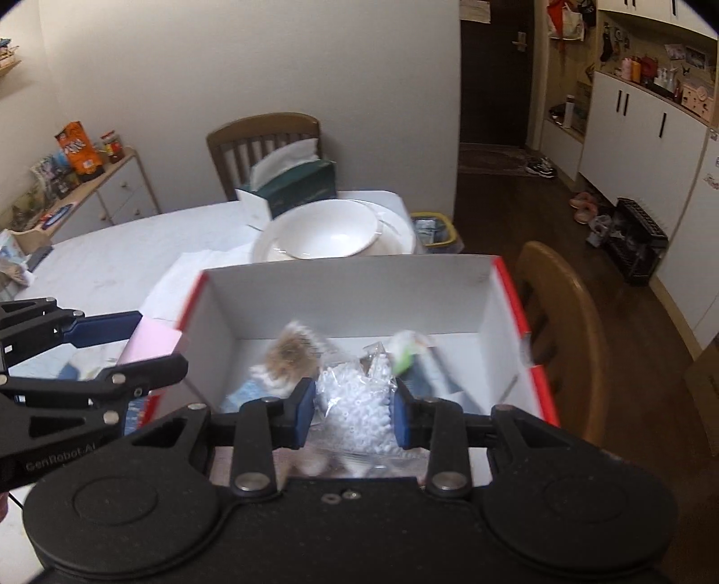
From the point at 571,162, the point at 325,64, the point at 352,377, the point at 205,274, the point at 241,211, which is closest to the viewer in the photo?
the point at 352,377

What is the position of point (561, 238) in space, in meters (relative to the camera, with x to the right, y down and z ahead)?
(1.207, -0.394, 1.639)

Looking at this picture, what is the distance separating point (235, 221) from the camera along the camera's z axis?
561 millimetres

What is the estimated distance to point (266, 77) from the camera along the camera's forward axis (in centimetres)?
92.2

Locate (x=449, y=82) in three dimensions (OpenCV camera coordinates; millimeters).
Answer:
(336, -778, 939)

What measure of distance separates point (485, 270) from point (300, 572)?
28.6cm

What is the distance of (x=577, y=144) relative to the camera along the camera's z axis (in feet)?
5.847

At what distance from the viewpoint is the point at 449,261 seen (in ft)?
0.920

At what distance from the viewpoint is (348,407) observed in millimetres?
128

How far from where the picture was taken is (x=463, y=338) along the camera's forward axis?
34.4cm

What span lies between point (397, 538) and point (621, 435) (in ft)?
4.421

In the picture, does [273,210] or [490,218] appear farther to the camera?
[490,218]

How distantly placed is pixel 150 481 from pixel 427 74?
4.061 feet

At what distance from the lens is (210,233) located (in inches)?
21.33

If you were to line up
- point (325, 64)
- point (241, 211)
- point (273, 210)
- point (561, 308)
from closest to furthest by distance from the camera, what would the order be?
1. point (561, 308)
2. point (273, 210)
3. point (241, 211)
4. point (325, 64)

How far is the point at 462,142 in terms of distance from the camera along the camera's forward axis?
2.514 m

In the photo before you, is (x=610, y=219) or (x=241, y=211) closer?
(x=241, y=211)

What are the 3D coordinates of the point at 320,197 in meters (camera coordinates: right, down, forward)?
(-0.052, -0.179, 0.529)

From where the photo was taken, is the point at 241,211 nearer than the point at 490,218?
Yes

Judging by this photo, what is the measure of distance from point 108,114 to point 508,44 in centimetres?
276.6

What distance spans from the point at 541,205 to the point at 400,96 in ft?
4.630

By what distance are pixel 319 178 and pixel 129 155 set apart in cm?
108.2

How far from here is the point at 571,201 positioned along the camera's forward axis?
6.002 feet
